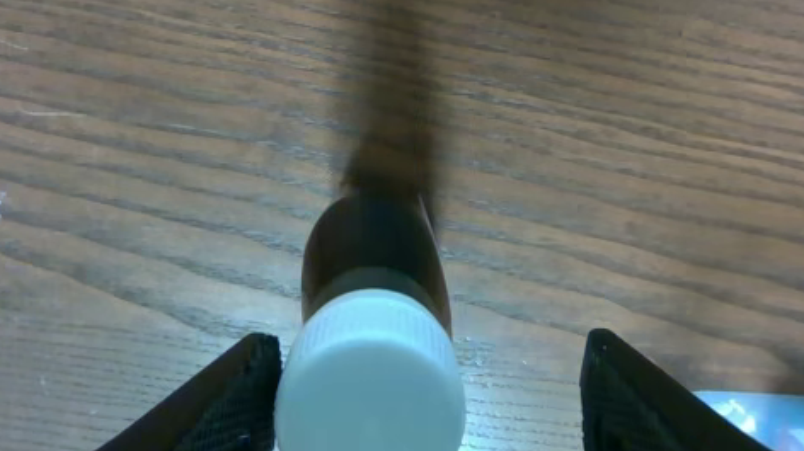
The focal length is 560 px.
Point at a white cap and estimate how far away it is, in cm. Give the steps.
Pixel: (370, 411)
Endpoints: (281, 379), (459, 379)
Span in pixels = 459 - 281 = 178 px
Physical span: about 2.7 cm
Depth = focal length * physical span / span in pixels = 560 * 2.7 / 178 = 8.5 cm
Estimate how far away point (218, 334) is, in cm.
19.3
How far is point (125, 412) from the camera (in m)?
0.195
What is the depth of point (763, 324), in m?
0.201
